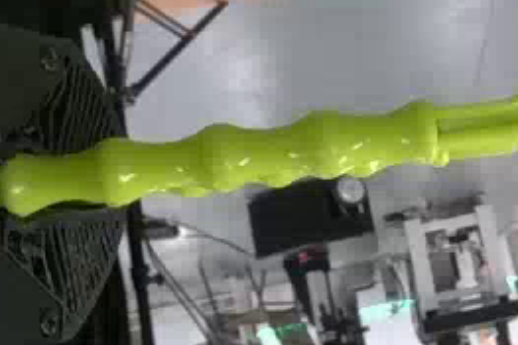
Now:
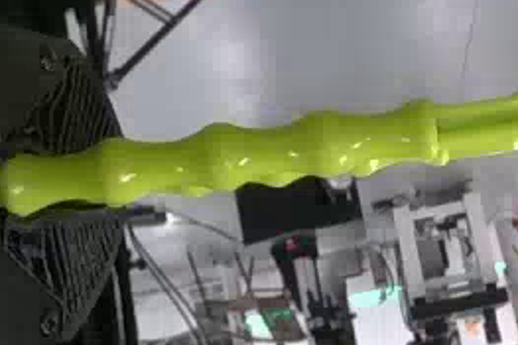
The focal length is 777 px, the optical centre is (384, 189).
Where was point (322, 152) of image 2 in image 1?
moved
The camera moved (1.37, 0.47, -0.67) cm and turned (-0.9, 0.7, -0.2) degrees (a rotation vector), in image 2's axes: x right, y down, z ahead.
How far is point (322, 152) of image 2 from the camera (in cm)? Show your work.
In image 1: it moved, so can't triangulate
Estimated depth ~ 15.7 cm
